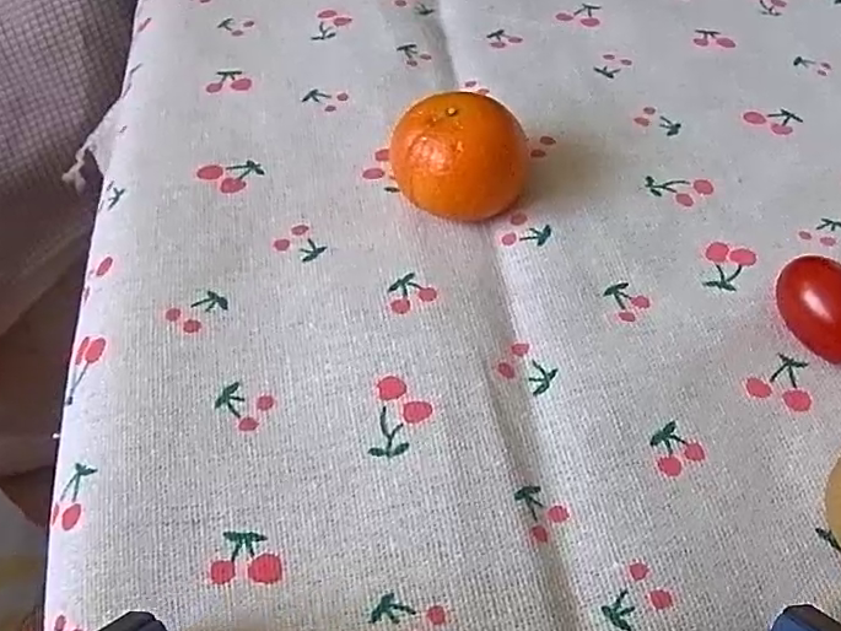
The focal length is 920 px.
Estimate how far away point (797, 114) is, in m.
0.246
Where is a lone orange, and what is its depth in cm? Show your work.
Position in the image: (457, 154)
Opposite edges: (388, 156), (532, 156)
Size in pixels = 532 - 388 = 144 px
True size ≈ 3.3 cm
Depth = focal length × true size / size in pixels = 920 × 3.3 / 144 = 21.1 cm
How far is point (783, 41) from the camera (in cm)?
27.1
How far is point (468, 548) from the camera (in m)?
0.163
